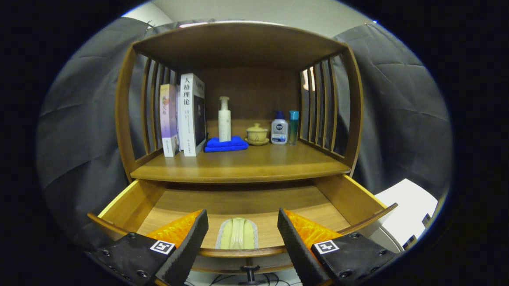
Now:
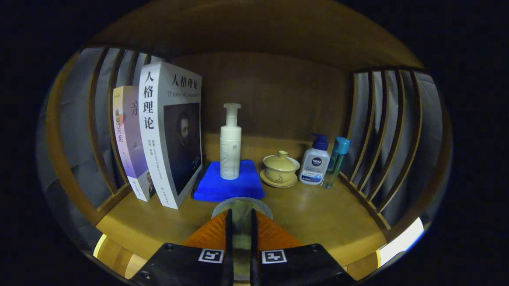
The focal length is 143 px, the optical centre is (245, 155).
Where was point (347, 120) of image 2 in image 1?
[300, 103]
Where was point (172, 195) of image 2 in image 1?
[194, 145]
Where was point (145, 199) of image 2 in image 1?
[171, 155]
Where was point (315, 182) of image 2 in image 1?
[281, 141]
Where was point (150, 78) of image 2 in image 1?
[187, 81]
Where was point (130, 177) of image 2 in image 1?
[165, 138]
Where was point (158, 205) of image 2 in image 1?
[181, 157]
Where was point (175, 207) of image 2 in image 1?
[194, 155]
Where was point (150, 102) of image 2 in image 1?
[188, 92]
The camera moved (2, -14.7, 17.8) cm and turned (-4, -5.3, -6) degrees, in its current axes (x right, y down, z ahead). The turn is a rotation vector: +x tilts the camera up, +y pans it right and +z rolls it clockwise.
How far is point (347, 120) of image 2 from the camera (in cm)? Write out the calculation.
Same point in image 1: (300, 103)
Lens distortion: too large to triangulate
Estimated depth: about 31.8 cm
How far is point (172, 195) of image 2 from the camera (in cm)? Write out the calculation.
Same point in image 1: (194, 145)
Lens distortion: too large to triangulate
Estimated depth: about 20.2 cm
